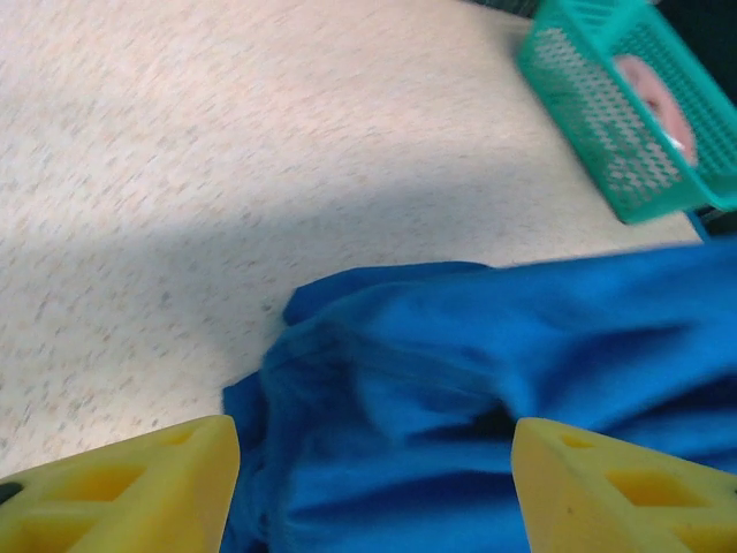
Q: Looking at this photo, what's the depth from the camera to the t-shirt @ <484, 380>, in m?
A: Around 0.142 m
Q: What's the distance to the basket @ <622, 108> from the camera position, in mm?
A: Around 507 mm
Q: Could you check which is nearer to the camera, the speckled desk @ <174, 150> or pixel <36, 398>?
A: Pixel <36, 398>
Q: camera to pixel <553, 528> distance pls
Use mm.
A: Around 75 mm
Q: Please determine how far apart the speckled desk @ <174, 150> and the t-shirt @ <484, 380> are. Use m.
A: Around 0.291 m
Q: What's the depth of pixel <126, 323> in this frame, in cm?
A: Around 26.6 cm
